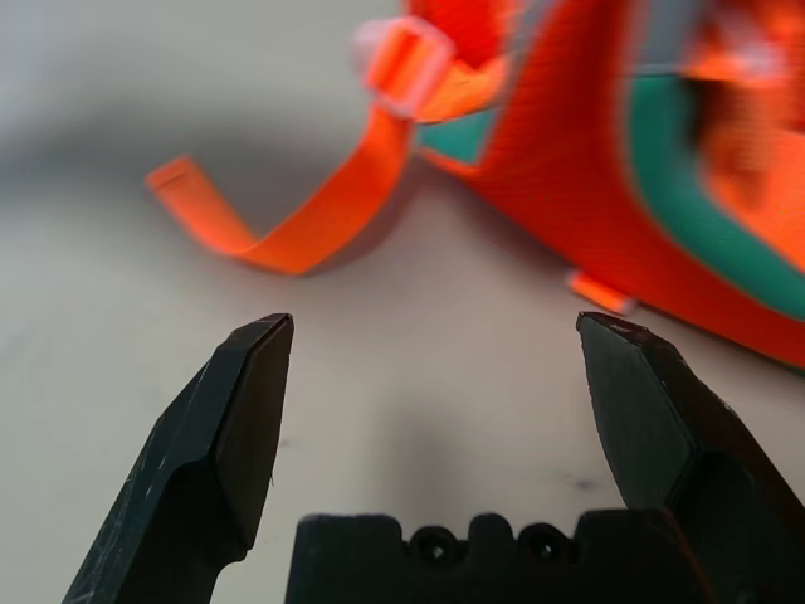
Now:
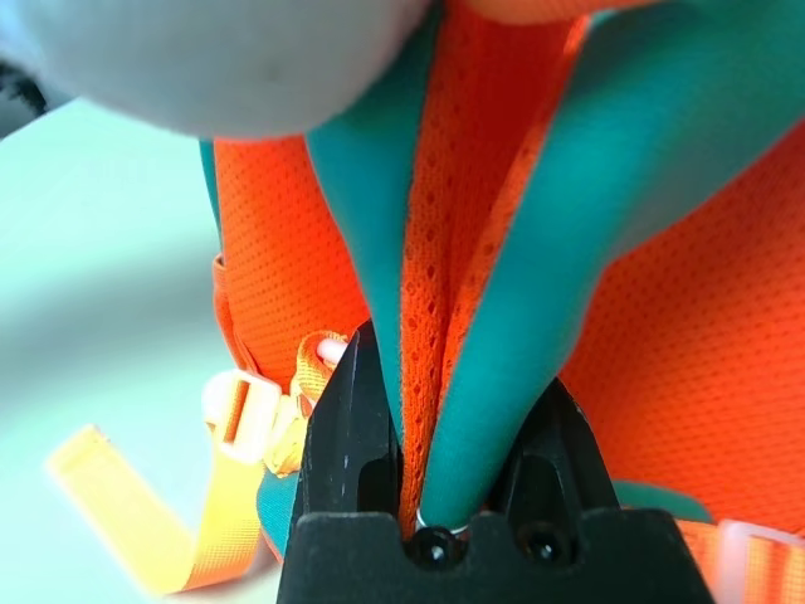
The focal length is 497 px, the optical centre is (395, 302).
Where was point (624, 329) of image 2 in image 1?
out of view
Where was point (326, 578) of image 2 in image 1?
on the gripper
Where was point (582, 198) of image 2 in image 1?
out of view
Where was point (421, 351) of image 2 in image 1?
out of view
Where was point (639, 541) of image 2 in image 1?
on the gripper
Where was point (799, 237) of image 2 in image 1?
out of view
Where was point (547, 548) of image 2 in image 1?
on the gripper
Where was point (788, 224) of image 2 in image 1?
out of view
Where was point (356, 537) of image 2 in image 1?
on the gripper
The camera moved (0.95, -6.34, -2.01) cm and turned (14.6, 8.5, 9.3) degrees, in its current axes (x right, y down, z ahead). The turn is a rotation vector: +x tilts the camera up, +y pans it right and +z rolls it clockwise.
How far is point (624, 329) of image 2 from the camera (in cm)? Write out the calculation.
In image 1: out of view, so can't triangulate
Depth: about 10.8 cm
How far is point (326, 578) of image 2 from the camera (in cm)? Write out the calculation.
In image 1: it moves with the camera, so can't triangulate
Depth: about 5.8 cm
